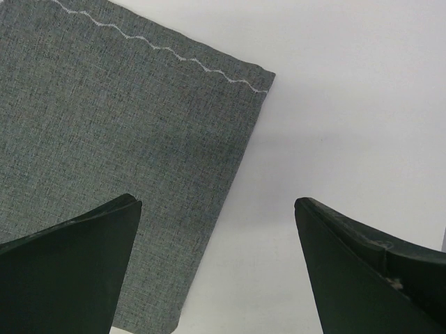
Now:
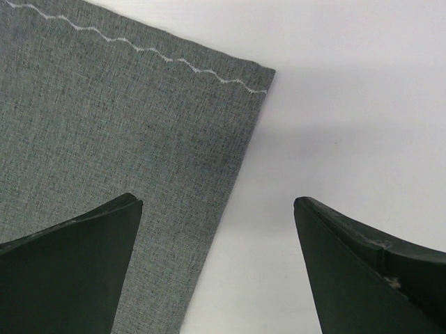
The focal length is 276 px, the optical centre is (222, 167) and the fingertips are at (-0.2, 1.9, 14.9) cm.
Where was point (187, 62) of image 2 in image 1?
[199, 62]
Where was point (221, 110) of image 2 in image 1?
[228, 106]
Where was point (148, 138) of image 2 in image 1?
[159, 129]
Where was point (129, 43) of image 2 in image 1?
[147, 41]
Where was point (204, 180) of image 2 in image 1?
[210, 168]
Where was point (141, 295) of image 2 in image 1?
[147, 277]
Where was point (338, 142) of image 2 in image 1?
[328, 144]
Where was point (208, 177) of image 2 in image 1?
[215, 165]
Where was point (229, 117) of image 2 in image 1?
[235, 112]
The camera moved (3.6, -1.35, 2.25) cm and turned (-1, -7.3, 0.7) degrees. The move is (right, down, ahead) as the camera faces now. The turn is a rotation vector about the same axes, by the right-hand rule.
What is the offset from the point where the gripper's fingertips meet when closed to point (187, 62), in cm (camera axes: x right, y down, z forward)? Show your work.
Same point in image 1: (199, 62)
Lens distortion: small
With the camera's turn undone = (199, 62) rotated by (1, 7.3, -0.7) degrees = (233, 57)
Shift in x = 233 - 187 = 46 px
Pixels from centre = 233 - 222 = 11 px
Depth = (focal length * move right - pixels from centre * move ahead) / shift = (276 * 3.6 - 11 * 2.25) / 46 = (993.6 - 24.75) / 46 = 968.85 / 46 = 21.1 cm
Right of the camera = (x - centre x) * depth / focal length = (187 - 222) * 21.1 / 276 = -2.7 cm
Down from the camera = (y - centre y) * depth / focal length = (62 - 167) * 21.1 / 276 = -8.0 cm
From the fingertips = (right, down, depth) - fingertips = (-2.7, -8.0, 21.1) - (-0.2, 1.9, 14.9) = (-2.5, -9.9, 6.2) cm
Between the fingers? no
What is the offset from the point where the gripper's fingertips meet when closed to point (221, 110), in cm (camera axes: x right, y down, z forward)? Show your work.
Same point in image 1: (228, 106)
Lens distortion: small
With the camera's turn undone = (228, 106) rotated by (1, 7.3, -0.7) degrees = (263, 100)
Shift in x = 263 - 221 = 42 px
Pixels from centre = 263 - 222 = 41 px
Depth = (focal length * move right - pixels from centre * move ahead) / shift = (276 * 3.6 - 41 * 2.25) / 42 = (993.6 - 92.25) / 42 = 901.35 / 42 = 21.5 cm
Right of the camera = (x - centre x) * depth / focal length = (221 - 222) * 21.5 / 276 = -0.1 cm
Down from the camera = (y - centre y) * depth / focal length = (110 - 167) * 21.5 / 276 = -4.4 cm
From the fingertips = (right, down, depth) - fingertips = (-0.1, -4.4, 21.5) - (-0.2, 1.9, 14.9) = (0.1, -6.3, 6.6) cm
Between the fingers? no
